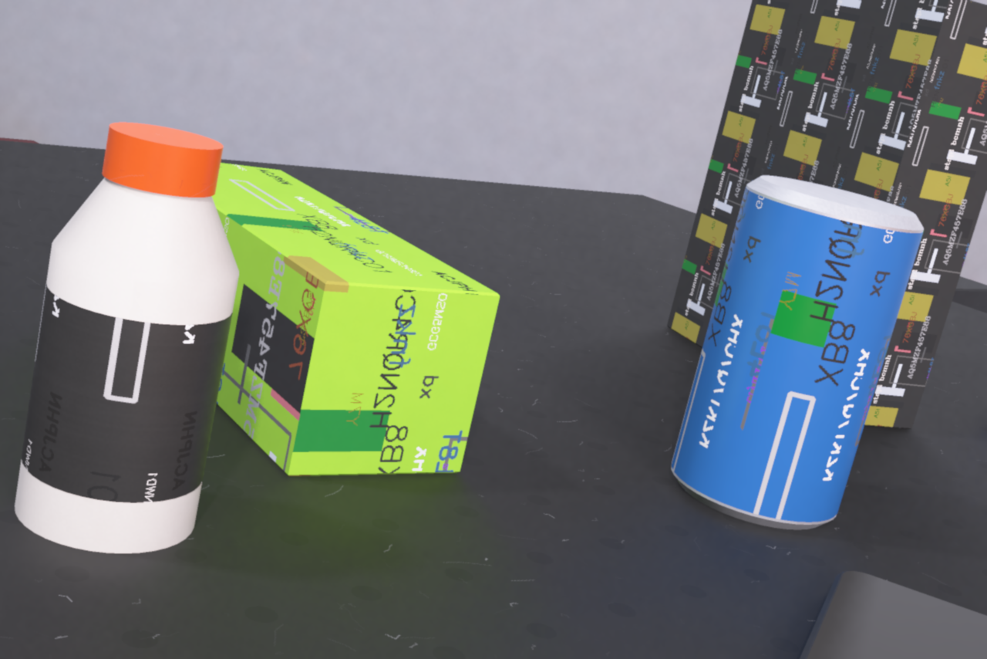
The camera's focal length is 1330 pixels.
I want to know how far the can located at (x=793, y=351) is from point (x=783, y=270). (Unit: mm) Answer: 29 mm.
How much distance lies between the box located at (x=345, y=336) and the bottle located at (x=130, y=350), point to point? (Unit: mm) Answer: 99 mm.
Would you say the bottle located at (x=130, y=350) is behind the box located at (x=345, y=336), depth-wise, from the camera's view? (yes/no) Answer: No.
Which is at a greater distance from the camera, point (x=622, y=86) or the can located at (x=793, y=351)? Answer: Point (x=622, y=86).
Which one is more in the foreground, point (x=951, y=497) or point (x=284, y=309)? Answer: Point (x=284, y=309).
